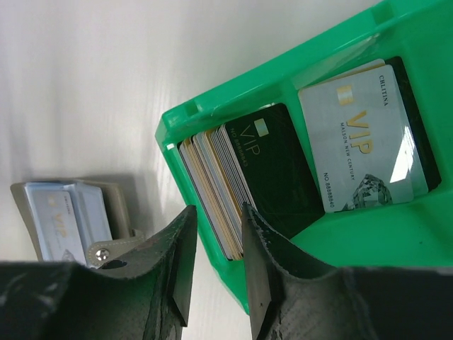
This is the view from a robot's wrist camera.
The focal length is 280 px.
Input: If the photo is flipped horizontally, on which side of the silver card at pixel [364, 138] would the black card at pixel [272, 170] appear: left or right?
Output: Right
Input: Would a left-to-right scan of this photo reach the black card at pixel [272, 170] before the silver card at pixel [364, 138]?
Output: Yes
